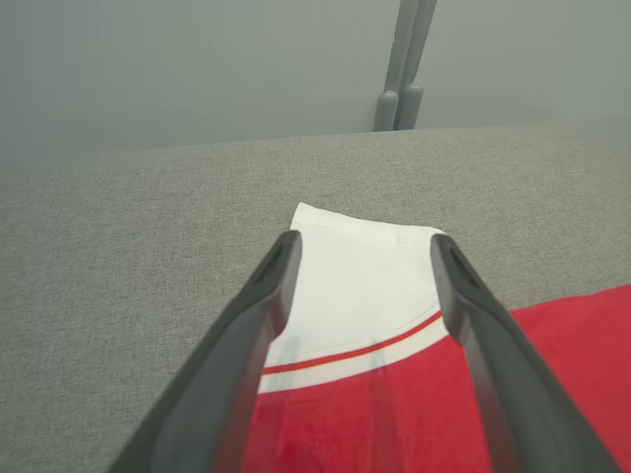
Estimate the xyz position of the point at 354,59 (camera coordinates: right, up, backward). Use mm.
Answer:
(63, 283, -497)

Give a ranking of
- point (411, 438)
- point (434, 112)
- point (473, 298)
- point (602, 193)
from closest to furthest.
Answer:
point (473, 298)
point (411, 438)
point (602, 193)
point (434, 112)

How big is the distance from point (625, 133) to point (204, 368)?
496 mm

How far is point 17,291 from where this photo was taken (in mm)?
208

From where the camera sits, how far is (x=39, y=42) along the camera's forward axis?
1.369ft

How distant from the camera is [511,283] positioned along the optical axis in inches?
8.09

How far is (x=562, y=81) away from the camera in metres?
0.605

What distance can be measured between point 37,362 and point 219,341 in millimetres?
179

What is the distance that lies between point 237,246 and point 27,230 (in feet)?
0.475

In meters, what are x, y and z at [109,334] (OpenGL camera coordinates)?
(-0.115, -0.055, -0.193)

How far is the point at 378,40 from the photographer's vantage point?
47.7 centimetres

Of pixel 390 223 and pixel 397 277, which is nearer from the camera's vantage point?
pixel 397 277

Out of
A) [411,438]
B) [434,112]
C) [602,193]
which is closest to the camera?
[411,438]

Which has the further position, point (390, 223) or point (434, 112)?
point (434, 112)

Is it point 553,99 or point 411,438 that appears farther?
point 553,99

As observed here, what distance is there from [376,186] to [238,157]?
12.0cm

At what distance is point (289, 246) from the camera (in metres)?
0.097

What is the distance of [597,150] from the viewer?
303 mm

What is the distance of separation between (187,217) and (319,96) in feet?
1.269

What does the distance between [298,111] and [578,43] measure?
55.3 centimetres

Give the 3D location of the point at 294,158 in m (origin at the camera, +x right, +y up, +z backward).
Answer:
(-0.017, 0.068, -0.282)

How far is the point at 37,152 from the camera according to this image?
0.538m

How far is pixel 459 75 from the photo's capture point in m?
0.565
